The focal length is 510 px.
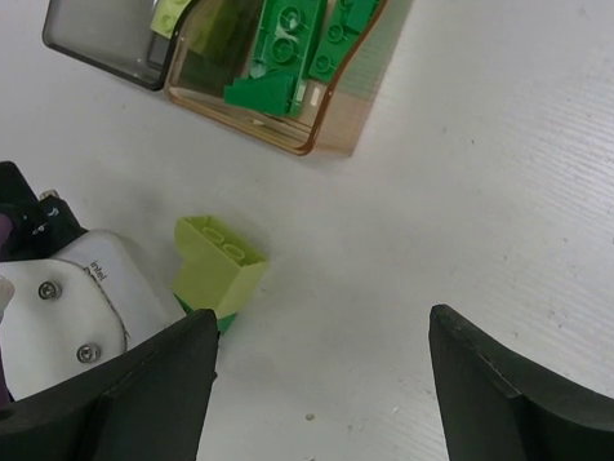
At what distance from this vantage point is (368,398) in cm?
28.0

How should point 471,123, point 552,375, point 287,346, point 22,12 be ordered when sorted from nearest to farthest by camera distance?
1. point 552,375
2. point 471,123
3. point 287,346
4. point 22,12

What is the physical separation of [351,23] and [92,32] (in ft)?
0.468

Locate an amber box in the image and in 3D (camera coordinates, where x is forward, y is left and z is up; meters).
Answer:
(370, 87), at (0.258, -0.032, 0.072)

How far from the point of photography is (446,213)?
25.7 centimetres

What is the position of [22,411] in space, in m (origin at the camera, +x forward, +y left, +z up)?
(0.079, 0.044, -0.028)

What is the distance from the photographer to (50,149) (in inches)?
14.18

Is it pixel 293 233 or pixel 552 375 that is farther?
pixel 293 233

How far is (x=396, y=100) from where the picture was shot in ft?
0.865

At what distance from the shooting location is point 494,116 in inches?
9.64

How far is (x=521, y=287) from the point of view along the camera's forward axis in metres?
0.244

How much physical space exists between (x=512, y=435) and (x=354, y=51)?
0.176 metres

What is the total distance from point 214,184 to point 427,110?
0.132m

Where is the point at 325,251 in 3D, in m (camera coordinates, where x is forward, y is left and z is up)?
(0.284, -0.011, -0.012)

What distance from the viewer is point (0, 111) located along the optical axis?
1.236 feet

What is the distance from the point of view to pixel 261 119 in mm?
276

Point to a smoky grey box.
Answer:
[99, 9]

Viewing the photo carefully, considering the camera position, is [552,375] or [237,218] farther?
[237,218]

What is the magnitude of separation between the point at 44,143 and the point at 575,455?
38.3 centimetres
